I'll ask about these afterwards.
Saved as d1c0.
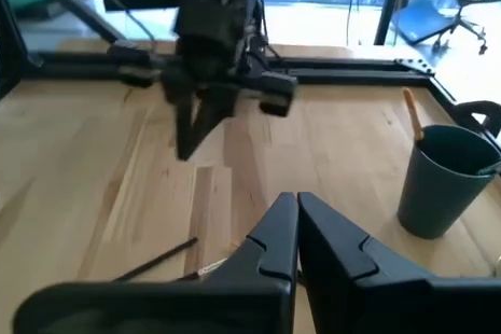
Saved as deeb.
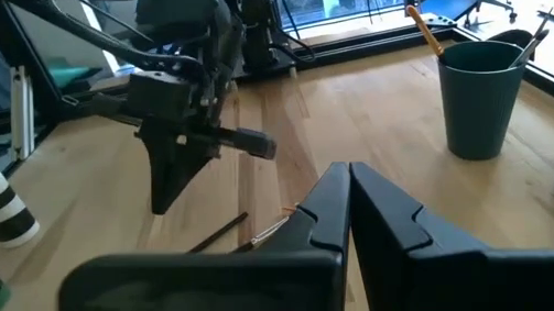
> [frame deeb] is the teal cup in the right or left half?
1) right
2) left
1)
